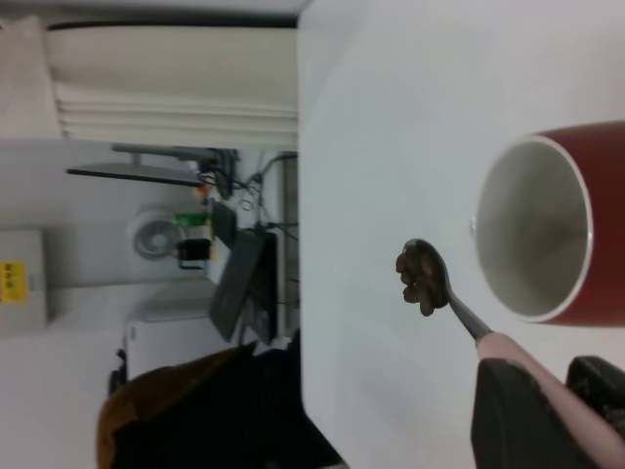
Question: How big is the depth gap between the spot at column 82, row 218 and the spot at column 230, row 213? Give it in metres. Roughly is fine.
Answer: 0.8 metres

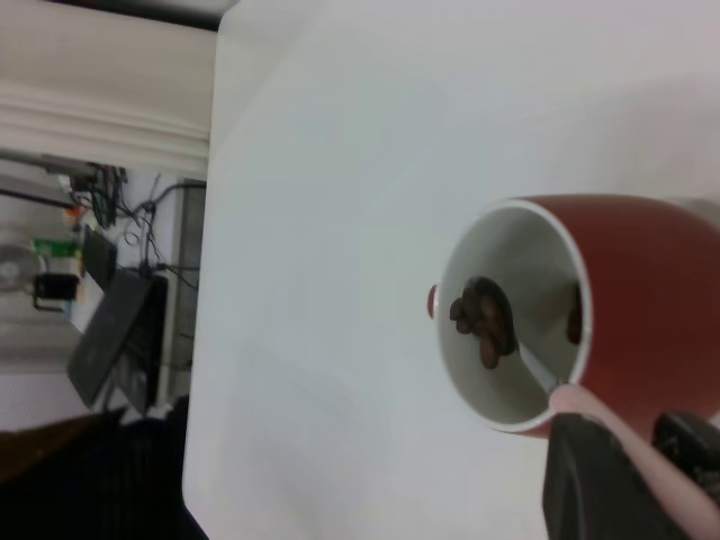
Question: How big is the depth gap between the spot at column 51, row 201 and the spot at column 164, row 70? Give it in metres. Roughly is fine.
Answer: 0.9 metres

